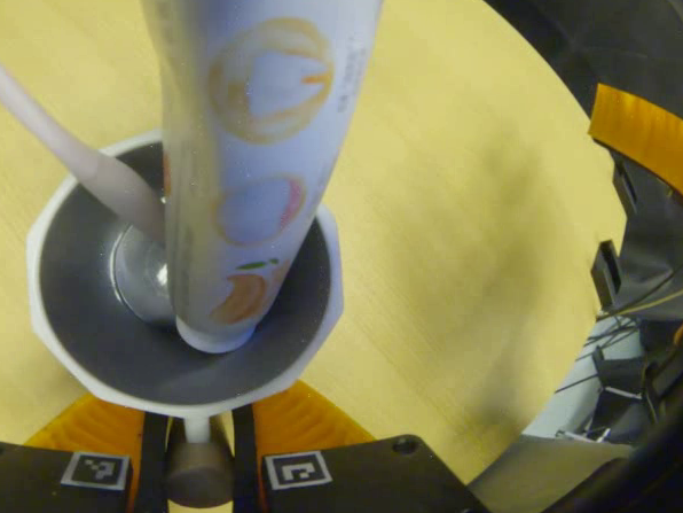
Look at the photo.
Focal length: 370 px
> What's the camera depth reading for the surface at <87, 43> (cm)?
18.7 centimeters
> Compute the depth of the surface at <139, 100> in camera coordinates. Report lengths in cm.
20.0 centimeters
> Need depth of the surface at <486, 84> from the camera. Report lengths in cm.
32.1 centimeters
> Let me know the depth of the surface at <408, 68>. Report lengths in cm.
28.2 centimeters
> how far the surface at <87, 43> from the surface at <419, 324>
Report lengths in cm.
35.7 centimeters
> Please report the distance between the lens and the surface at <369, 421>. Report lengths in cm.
25.3 centimeters
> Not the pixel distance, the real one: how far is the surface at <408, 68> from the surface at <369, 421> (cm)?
31.7 centimeters
